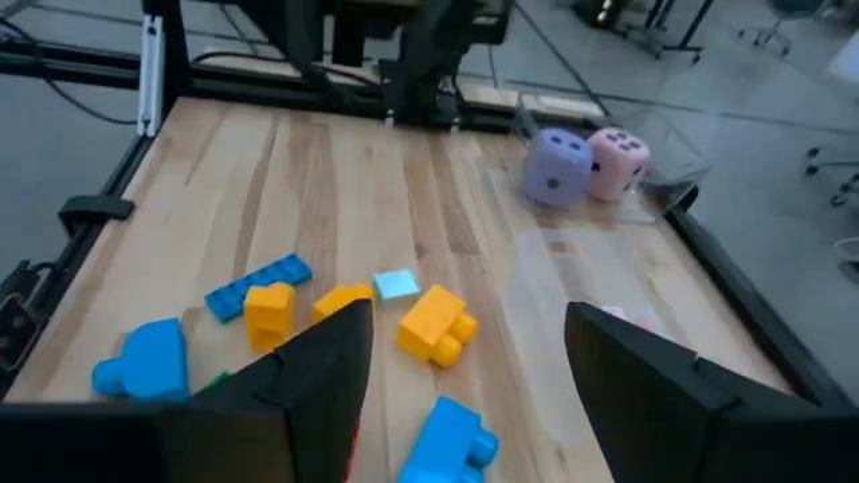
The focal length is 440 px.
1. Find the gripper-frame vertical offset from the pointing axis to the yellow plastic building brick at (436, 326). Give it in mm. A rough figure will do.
Down by 155 mm
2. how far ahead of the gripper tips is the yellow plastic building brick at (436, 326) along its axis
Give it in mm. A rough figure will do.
250 mm
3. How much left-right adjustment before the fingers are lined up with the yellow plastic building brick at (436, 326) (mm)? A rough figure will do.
Left by 4 mm
